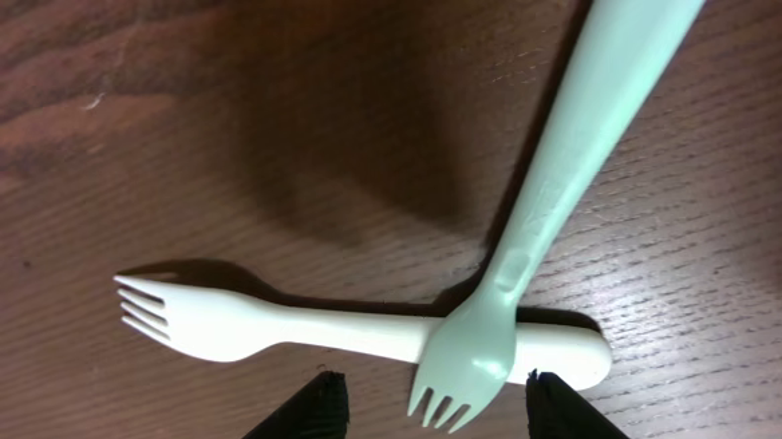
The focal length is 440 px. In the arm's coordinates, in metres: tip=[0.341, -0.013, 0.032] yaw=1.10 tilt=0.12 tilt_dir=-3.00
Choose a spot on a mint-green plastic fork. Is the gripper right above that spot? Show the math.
Mint-green plastic fork: at (635, 28)
Going straight down, the gripper lands at: (437, 300)
Error right in the picture ≈ 0.044 m
Error up in the picture ≈ 0.076 m
Picture right, in the arm's axes = (cos(yaw), sin(yaw)) = (cos(1.10), sin(1.10)) = (0.454, 0.891)
Picture up, in the arm's axes = (-sin(yaw), cos(yaw)) = (-0.891, 0.454)
Move = error right × picture right + error up × picture up = 0.044 × (0.454, 0.891) + 0.076 × (-0.891, 0.454) = (-0.048, 0.074) m
Goal = tip + move = (0.341, -0.013) + (-0.048, 0.074) = (0.293, 0.061) m
Length of the move = √((-0.048)² + 0.074²) = 0.088 m
Lined up (within 0.02 m)? 0.088 ≥ 0.02, so no
